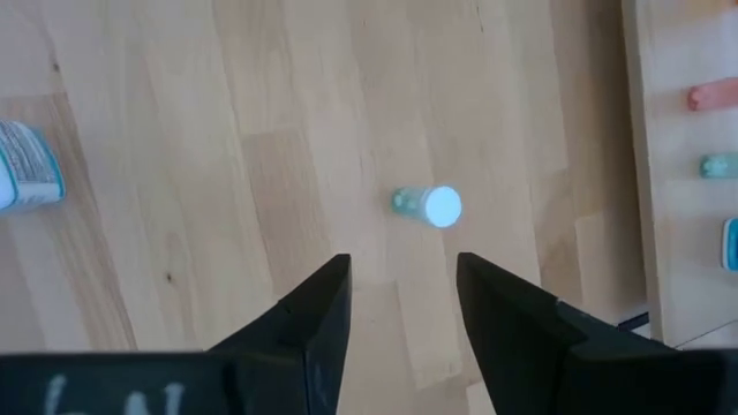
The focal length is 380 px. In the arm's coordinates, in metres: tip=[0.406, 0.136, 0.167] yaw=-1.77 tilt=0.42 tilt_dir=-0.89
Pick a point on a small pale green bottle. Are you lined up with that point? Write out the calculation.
Small pale green bottle: pixel (429, 206)
Going straight down, the gripper lands at: (316, 221)
Gap right in the picture: about 0.064 m
Gap up in the picture: about 0.013 m
Picture right, in the arm's axes = (cos(yaw), sin(yaw)) = (cos(-1.77), sin(-1.77)) = (-0.198, -0.980)
Picture up, in the arm's axes = (-sin(yaw), cos(yaw)) = (0.980, -0.198)
Move = gap right * picture right + gap up * picture up = 0.064 * (-0.198, -0.980) + 0.013 * (0.980, -0.198) = (0.000, -0.065) m
New position = tip + move = (0.406, 0.136) + (0.000, -0.065) = (0.406, 0.071) m
Length of the move = sqrt(0.000^2 + (-0.065)^2) = 0.065 m
Lined up (within 0.02 m)? 0.065 >= 0.02, so no
